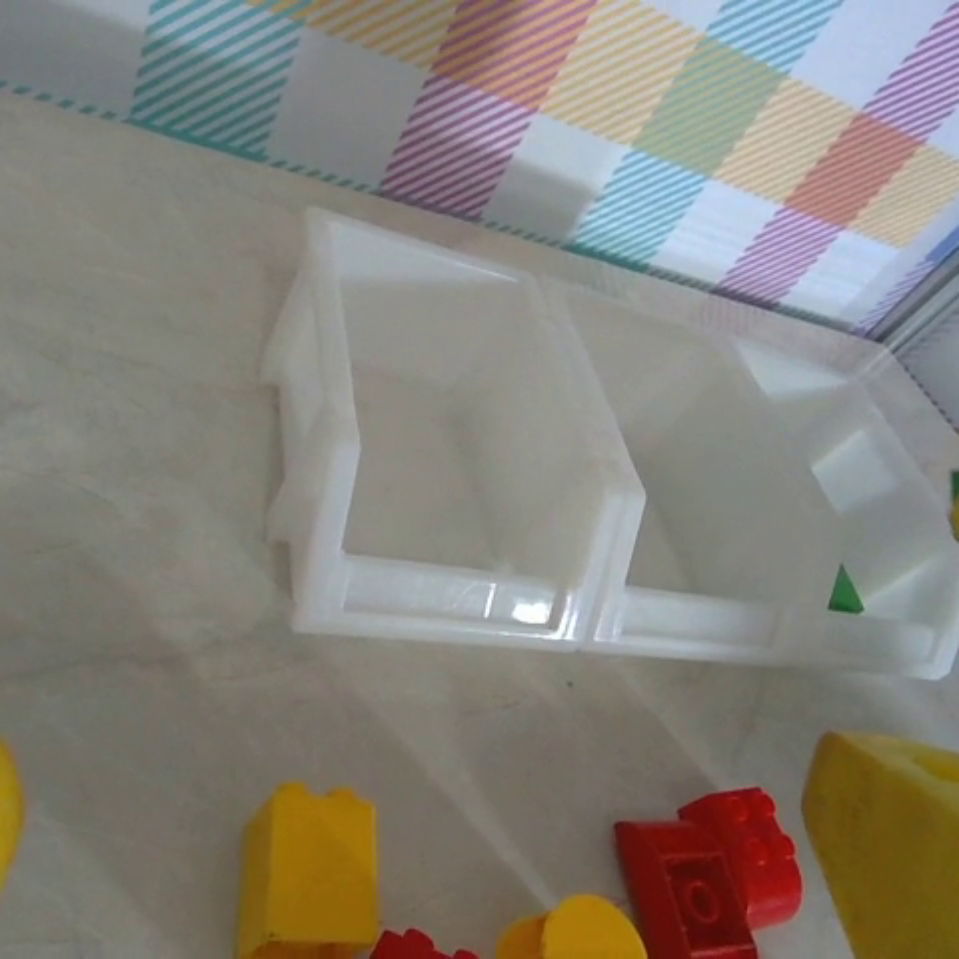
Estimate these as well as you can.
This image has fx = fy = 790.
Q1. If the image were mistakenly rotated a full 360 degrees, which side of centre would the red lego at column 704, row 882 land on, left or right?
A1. right

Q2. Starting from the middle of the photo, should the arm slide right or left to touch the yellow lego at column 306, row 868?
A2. left

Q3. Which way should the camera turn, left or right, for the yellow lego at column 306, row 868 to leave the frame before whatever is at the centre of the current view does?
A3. right

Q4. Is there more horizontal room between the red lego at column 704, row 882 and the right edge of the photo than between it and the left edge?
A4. no

